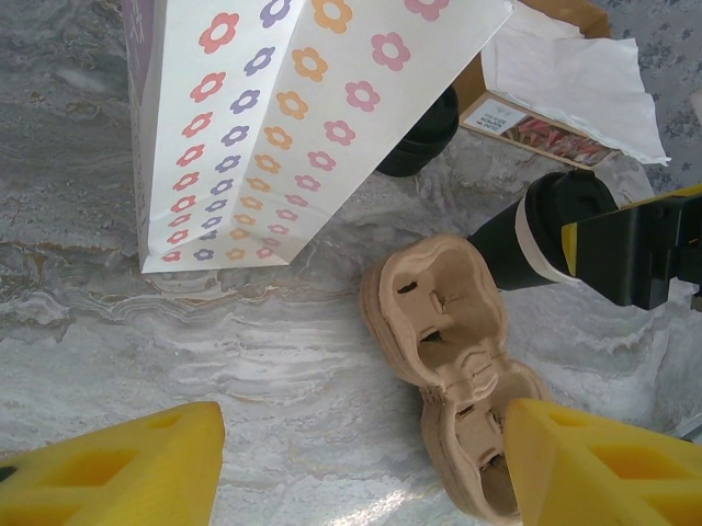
**Question:** is the cup at x=527, y=236 closer to the camera than the flowered paper bag at x=285, y=110 or farther? one word please
Options: closer | farther
**Answer:** farther

**Question:** With the flowered paper bag at x=285, y=110 as the goal, is the required motion of the cup at x=527, y=236 to the left or to the right in the image?
Options: right | left
**Answer:** left

**Question:** In the camera image, is the flowered paper bag at x=285, y=110 up or down from the carrier at x=450, y=340?
Options: up | down
**Answer:** up

**Question:** From the camera's point of view, does the carrier at x=450, y=340 need to move closer or farther to get to the flowered paper bag at x=285, y=110?
Options: farther | closer
**Answer:** closer

**Question:** Along the horizontal axis of the image, is the flowered paper bag at x=285, y=110 left or right of the carrier at x=450, y=340?
Options: left | right
**Answer:** left

**Question:** If someone slid the flowered paper bag at x=285, y=110 over to the cup at x=527, y=236, would it travel up or down in the frame?
Options: down | up
**Answer:** down

